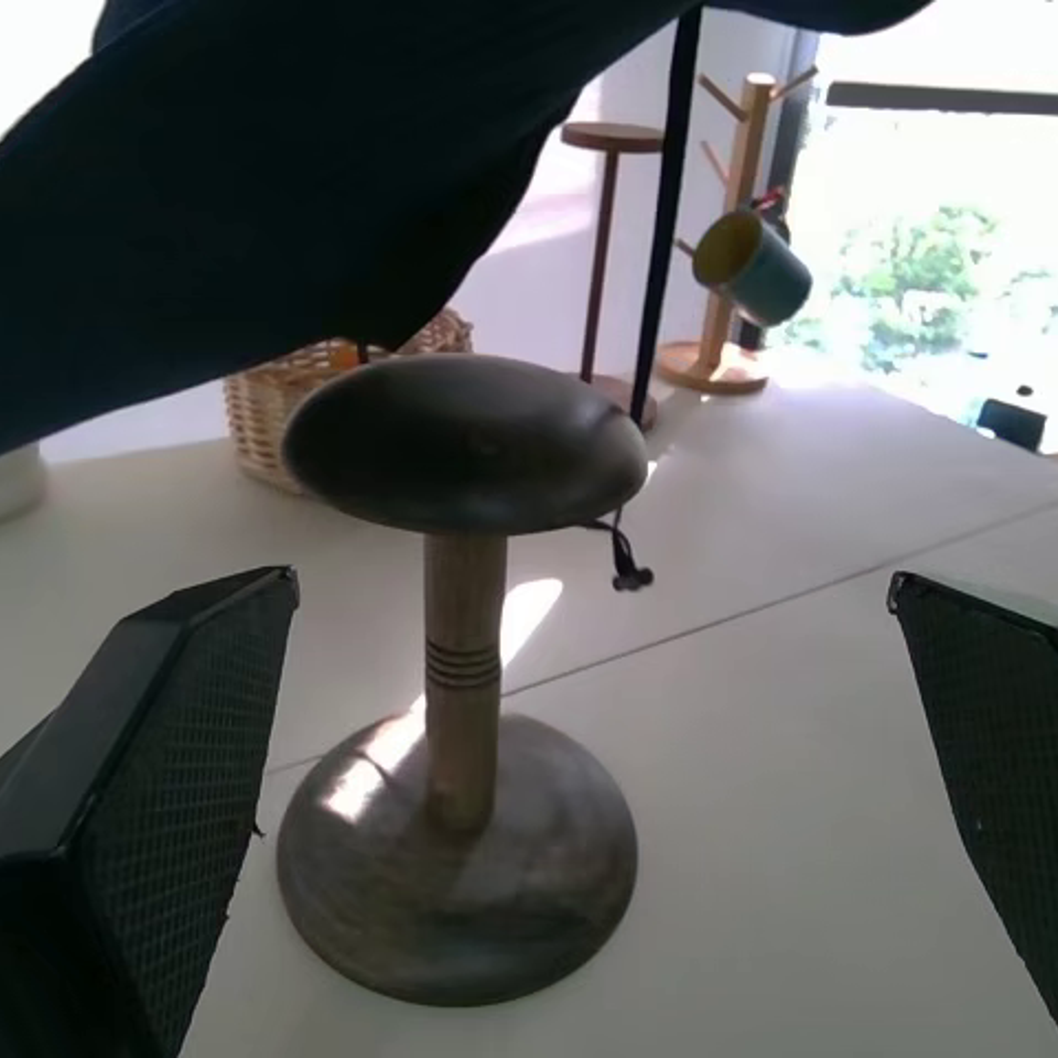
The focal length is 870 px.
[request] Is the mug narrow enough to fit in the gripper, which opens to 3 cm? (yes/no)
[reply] No.
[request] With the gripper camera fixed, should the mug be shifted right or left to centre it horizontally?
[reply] left
